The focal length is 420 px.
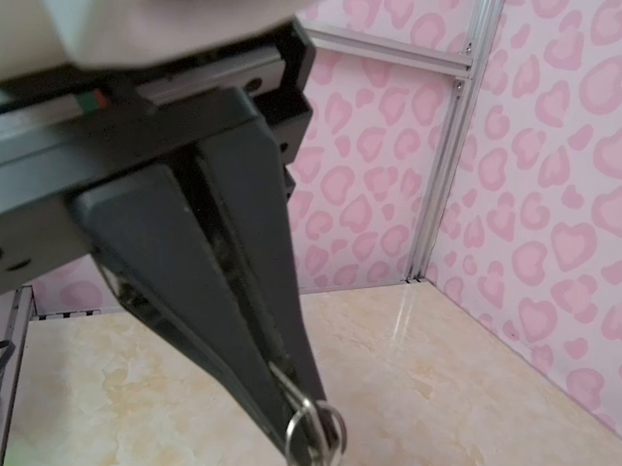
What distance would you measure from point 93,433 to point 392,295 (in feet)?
1.78

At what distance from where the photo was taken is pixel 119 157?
9.2 centimetres

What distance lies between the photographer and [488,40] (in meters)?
0.79

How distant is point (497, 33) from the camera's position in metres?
0.79

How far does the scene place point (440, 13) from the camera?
771 mm

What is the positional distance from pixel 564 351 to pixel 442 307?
21.5cm

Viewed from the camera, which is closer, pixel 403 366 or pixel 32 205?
pixel 32 205

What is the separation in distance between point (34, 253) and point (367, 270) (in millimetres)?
835

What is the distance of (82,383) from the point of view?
49.4 centimetres

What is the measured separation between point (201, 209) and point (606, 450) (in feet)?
2.08

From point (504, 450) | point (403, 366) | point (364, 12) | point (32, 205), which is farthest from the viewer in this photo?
point (364, 12)

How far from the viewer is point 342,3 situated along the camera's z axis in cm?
70.5

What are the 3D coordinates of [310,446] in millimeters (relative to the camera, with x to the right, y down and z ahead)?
(0, 51, 102)

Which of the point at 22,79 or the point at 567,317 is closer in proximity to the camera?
the point at 22,79

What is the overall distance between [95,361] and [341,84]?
0.55 m

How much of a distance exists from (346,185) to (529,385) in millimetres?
451

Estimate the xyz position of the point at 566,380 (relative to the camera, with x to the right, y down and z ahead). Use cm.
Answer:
(40.8, 22.1, 63.3)

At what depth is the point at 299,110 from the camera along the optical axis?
0.458 ft

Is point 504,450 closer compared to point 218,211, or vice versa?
point 218,211

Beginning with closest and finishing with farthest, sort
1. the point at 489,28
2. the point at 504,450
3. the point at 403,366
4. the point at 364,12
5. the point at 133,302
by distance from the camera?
the point at 133,302 < the point at 504,450 < the point at 403,366 < the point at 364,12 < the point at 489,28

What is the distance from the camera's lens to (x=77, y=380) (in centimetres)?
49.8

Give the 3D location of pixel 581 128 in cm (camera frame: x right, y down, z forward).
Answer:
(41.0, -14.6, 64.0)

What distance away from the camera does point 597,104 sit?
619mm
